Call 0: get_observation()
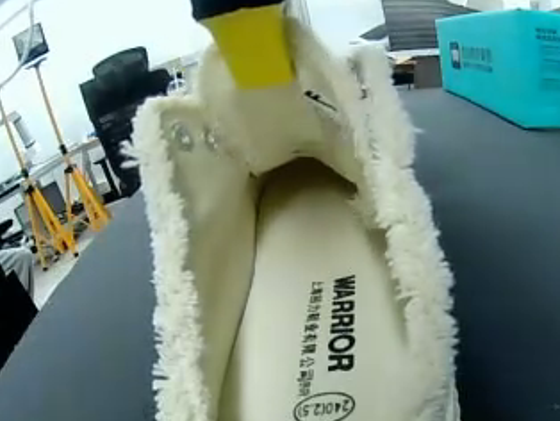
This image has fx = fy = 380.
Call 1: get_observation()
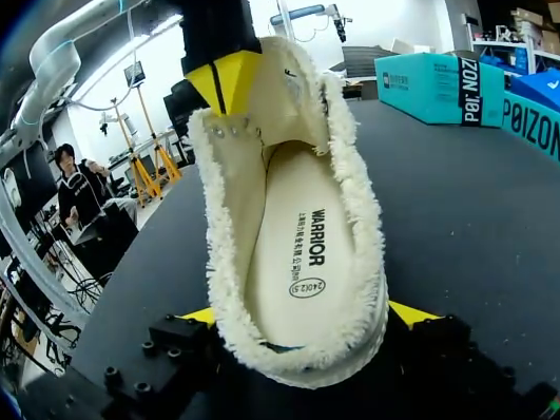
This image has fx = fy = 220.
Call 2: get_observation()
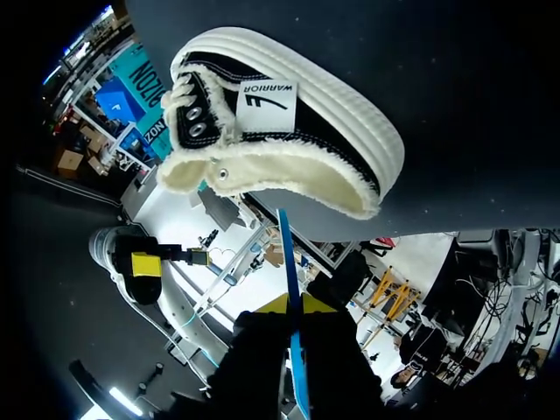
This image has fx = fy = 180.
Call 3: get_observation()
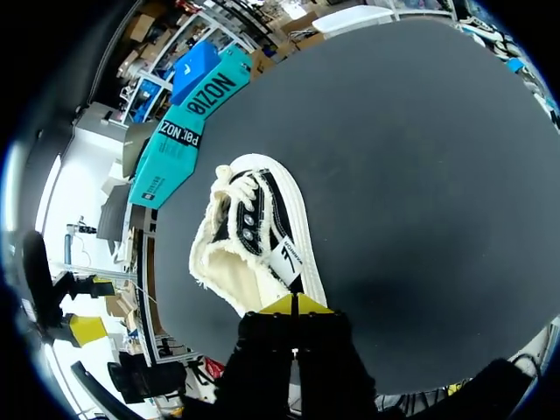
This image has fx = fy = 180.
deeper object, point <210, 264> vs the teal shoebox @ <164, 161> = The teal shoebox @ <164, 161>
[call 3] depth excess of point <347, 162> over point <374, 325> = 5.4 centimetres
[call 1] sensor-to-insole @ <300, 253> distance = 10.4 centimetres
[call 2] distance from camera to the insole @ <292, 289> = 9.3 centimetres
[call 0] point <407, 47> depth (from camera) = 257.4 centimetres
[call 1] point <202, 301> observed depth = 13.8 centimetres
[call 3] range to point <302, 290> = 17.5 centimetres
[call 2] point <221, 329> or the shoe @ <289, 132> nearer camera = The shoe @ <289, 132>
